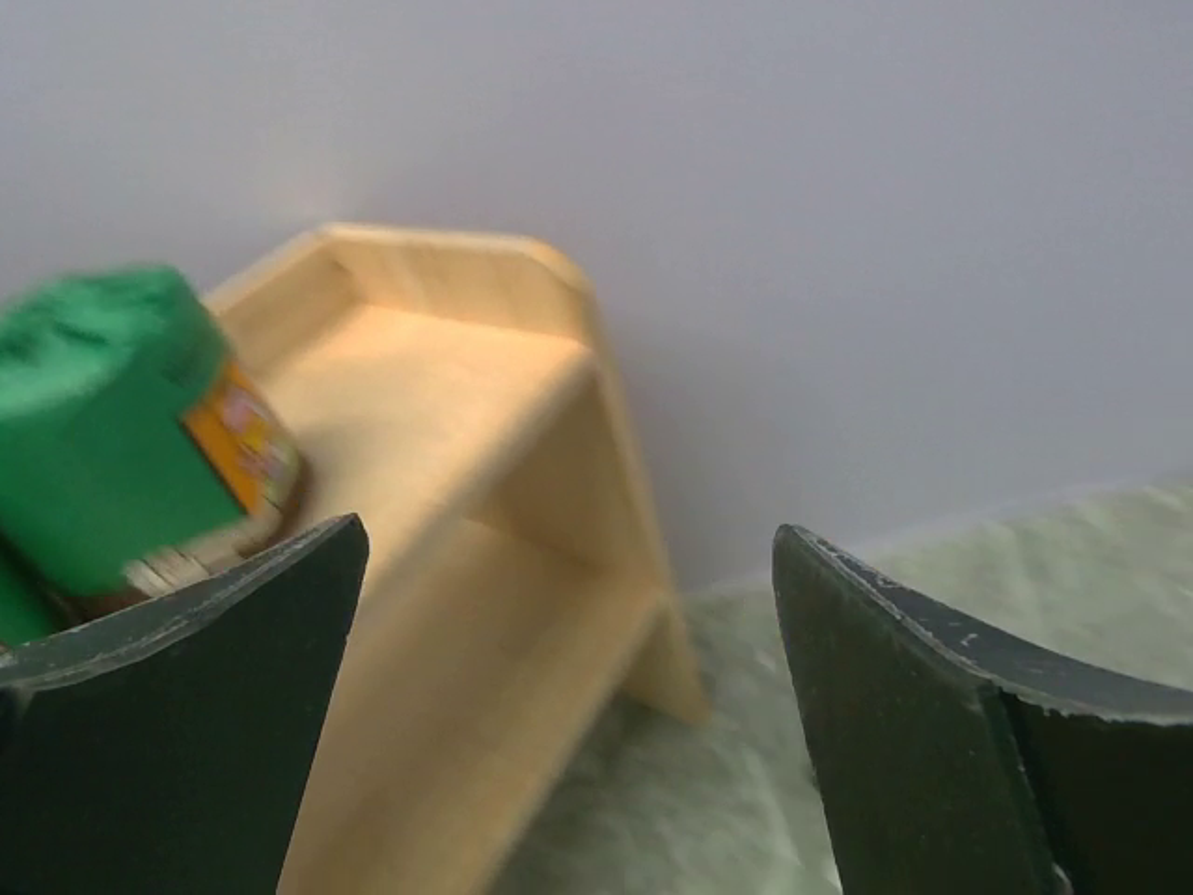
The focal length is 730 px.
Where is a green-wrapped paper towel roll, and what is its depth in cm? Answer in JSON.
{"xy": [142, 446], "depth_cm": 26.2}
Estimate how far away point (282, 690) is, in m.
0.112
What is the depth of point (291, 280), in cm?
45.0
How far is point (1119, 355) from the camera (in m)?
0.634
